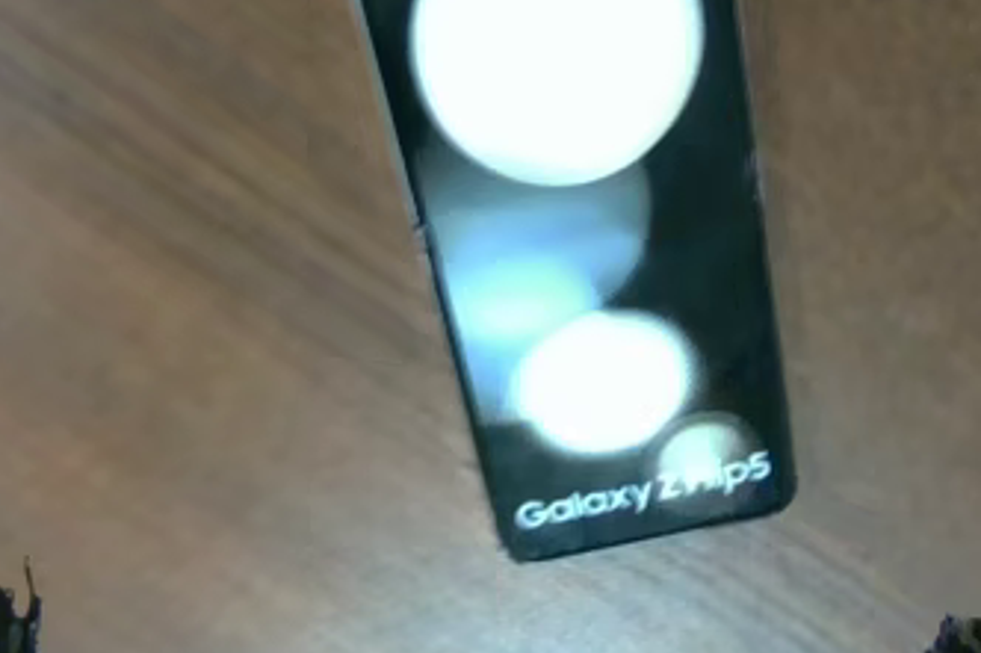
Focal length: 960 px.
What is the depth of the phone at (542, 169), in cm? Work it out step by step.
True size ≈ 7.2 cm
Endpoints: (405, 187), (752, 144)
Apparent size = √((752 - 405)² + (187 - 144)²) = 350 px
Distance = focal length × true size / apparent size = 960 × 7.2 / 350 = 19.7 cm
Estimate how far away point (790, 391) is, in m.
0.224
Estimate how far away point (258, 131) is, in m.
0.199
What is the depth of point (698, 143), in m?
0.197
